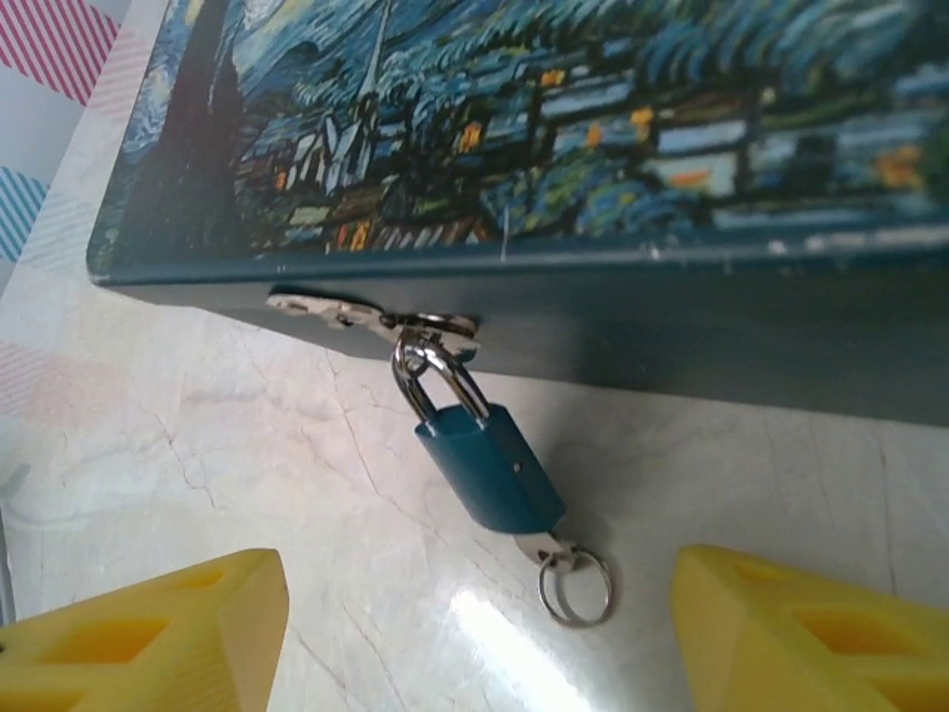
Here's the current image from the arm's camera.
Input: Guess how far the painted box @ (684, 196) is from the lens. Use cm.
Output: 4.3 cm
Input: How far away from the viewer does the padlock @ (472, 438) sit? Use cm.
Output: 9.6 cm
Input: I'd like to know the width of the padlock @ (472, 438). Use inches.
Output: 0.6 in
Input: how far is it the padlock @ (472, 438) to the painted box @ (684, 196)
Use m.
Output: 0.061 m
